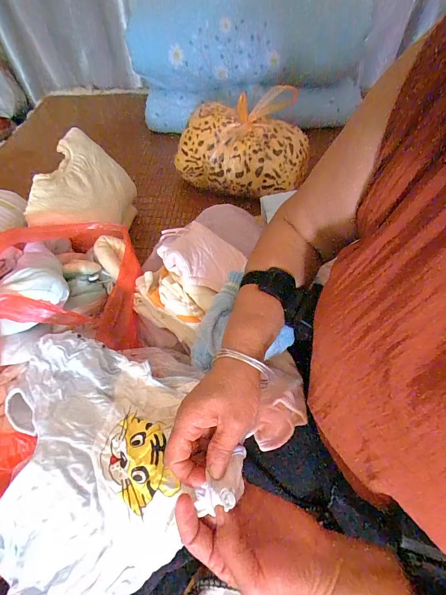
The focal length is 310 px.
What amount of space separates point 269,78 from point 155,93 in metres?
0.411

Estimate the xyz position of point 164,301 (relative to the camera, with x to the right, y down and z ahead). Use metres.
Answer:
(-0.092, 0.006, 0.481)

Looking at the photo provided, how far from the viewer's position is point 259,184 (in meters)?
0.815

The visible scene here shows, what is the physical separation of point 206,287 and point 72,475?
274mm

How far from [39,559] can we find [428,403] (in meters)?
0.378

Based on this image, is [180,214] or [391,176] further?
[180,214]

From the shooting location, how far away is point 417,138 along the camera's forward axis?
214mm

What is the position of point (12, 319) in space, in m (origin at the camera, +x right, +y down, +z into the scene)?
(-0.295, 0.031, 0.433)

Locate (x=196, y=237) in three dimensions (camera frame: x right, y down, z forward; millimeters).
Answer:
(-44, -100, 514)

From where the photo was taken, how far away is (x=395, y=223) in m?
0.232

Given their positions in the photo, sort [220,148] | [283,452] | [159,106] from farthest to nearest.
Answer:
[159,106] → [220,148] → [283,452]

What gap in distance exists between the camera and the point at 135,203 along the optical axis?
2.698ft

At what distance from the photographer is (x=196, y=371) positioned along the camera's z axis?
0.412m

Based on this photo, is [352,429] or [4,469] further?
[4,469]

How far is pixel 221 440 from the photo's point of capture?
27.6cm

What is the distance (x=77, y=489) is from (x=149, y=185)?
31.48 inches

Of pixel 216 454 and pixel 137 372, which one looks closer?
pixel 216 454

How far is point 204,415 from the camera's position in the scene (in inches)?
10.79

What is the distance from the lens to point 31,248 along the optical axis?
0.505 meters

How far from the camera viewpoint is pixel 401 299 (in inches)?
8.52

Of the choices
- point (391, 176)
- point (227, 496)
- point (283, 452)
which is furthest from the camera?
point (283, 452)

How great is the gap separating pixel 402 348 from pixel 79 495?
321mm

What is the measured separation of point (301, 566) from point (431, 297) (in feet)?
0.752
